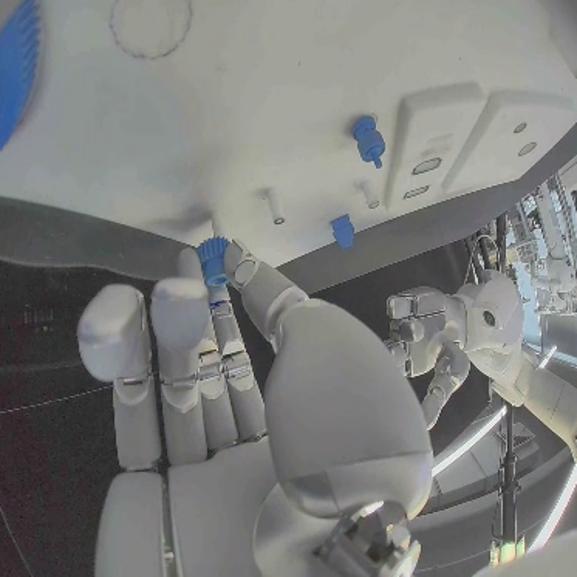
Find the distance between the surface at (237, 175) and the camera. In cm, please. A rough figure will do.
11 centimeters
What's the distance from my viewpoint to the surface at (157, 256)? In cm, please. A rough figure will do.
16 centimeters
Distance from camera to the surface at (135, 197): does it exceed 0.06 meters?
yep
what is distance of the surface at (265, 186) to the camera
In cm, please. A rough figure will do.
13 centimeters
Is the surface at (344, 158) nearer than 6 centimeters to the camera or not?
nope
